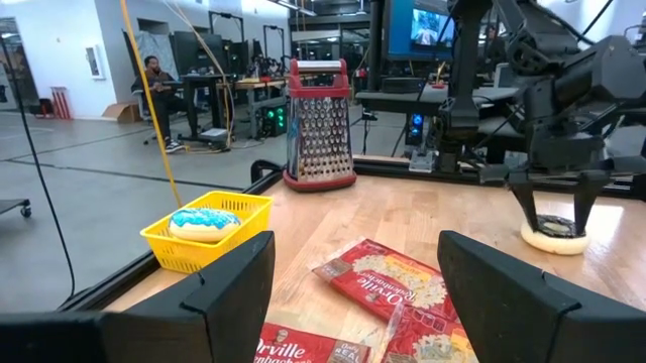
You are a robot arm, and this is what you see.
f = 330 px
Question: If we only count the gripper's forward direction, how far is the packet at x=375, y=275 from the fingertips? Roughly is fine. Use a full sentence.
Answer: Moving straight along its axis, the tool tip reaches the level of the packet at x=375, y=275 after 9 inches.

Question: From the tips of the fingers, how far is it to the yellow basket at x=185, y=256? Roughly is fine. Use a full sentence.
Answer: From the fingertips, the distance to the yellow basket comes to 13 inches.

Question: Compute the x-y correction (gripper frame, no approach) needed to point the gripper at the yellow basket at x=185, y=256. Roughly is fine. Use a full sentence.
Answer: The alignment correction needed for the yellow basket at x=185, y=256 in the gripper frame is 7 inches left and 6 inches down.

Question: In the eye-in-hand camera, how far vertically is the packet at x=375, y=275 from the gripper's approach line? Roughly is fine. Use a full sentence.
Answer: In the eye-in-hand camera, the up/down gap between the gripper's aim and the packet at x=375, y=275 is 7 inches down.

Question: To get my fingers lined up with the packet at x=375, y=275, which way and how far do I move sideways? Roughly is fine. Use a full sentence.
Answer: In the left-right direction, the packet at x=375, y=275 is displaced from the claw by 2 inches right.

